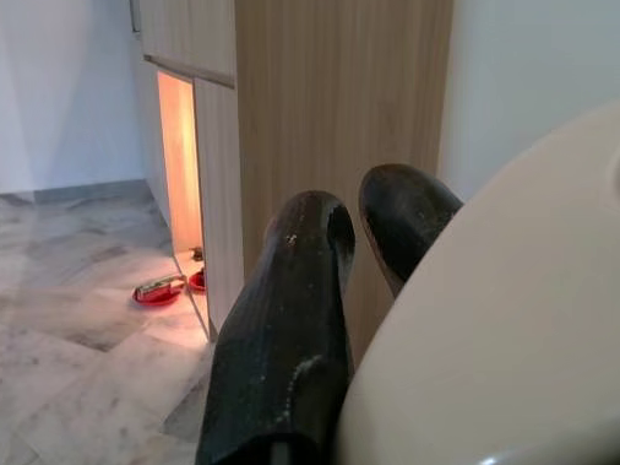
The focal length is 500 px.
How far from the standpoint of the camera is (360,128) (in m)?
0.940

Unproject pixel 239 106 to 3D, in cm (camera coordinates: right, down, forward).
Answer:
(-12.1, -21.9, 84.9)

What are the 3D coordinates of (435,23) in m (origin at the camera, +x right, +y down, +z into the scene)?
(0.237, -0.393, 0.916)

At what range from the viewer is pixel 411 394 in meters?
0.079

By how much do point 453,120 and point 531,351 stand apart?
1000 millimetres

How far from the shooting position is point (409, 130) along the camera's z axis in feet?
3.226

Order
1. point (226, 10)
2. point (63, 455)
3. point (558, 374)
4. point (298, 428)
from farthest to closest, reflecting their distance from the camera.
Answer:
point (63, 455)
point (226, 10)
point (298, 428)
point (558, 374)

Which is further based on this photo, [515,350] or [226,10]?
[226,10]

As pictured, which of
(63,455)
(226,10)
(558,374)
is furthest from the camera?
(63,455)

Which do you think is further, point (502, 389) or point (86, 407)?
point (86, 407)

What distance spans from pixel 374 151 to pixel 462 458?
3.050ft

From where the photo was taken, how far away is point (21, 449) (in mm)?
1084

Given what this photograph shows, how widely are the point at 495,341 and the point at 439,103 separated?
0.980 meters

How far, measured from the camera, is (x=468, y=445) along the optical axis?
0.068 metres

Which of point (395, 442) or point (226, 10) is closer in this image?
point (395, 442)

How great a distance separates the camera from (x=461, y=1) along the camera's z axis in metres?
0.917

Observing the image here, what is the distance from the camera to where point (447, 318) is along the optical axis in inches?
3.22

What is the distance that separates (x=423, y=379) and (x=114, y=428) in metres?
1.231

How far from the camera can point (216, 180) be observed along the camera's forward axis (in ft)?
3.554

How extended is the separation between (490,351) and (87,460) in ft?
3.903

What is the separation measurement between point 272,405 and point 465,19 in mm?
991

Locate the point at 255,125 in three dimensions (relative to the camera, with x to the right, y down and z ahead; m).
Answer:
(-0.096, -0.189, 0.869)

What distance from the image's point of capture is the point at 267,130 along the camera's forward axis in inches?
34.63
